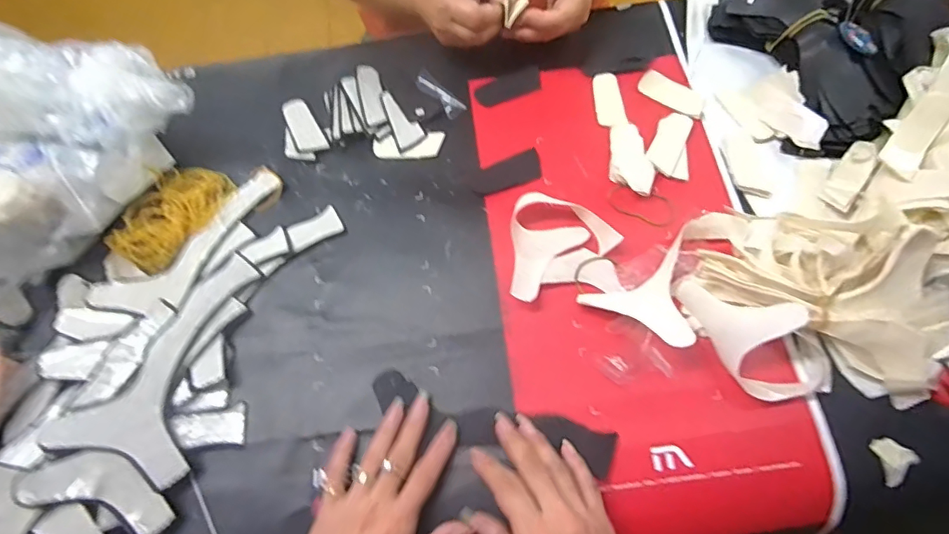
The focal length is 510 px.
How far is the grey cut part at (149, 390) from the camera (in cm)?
41.0
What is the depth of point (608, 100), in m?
0.52
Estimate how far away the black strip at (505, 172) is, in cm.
49.3
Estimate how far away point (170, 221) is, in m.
0.47
